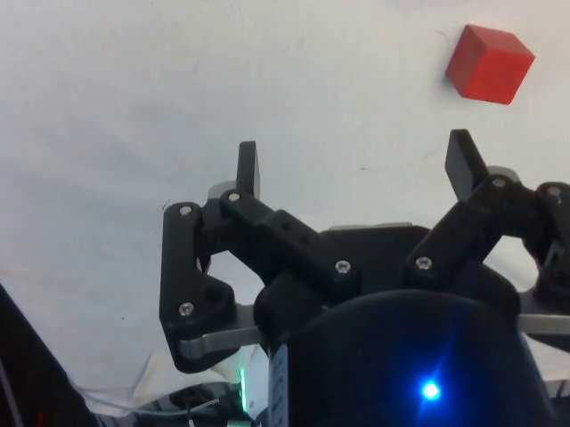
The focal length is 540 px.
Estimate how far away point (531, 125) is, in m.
0.577
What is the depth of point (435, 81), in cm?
53.3
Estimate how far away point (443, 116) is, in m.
0.561
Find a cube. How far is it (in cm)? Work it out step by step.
Position in the image: (490, 63)
Edges: (454, 51), (522, 80)
Size in pixels = √((522 - 454)² + (80 - 51)²) = 74 px
Actual size ≈ 6.7 cm
Distance from the camera = focal length × actual size / size in pixels = 540 × 6.7 / 74 = 48.9 cm
